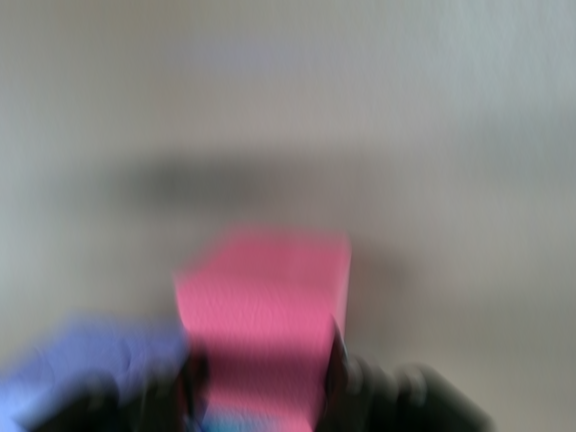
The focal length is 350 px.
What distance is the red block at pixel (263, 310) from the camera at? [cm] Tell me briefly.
Approximately 12.0 cm.
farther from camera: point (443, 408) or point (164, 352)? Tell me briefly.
I'd go with point (164, 352).
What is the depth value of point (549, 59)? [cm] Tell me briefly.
12.9 cm.
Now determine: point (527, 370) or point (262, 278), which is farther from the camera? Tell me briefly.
point (527, 370)
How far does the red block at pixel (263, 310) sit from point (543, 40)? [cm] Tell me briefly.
Looks like 14.2 cm.
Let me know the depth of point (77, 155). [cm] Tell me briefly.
The depth is 19.2 cm.
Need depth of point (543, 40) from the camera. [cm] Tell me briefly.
12.8 cm, roughly.
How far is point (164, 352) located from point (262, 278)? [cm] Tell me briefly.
About 10.1 cm.
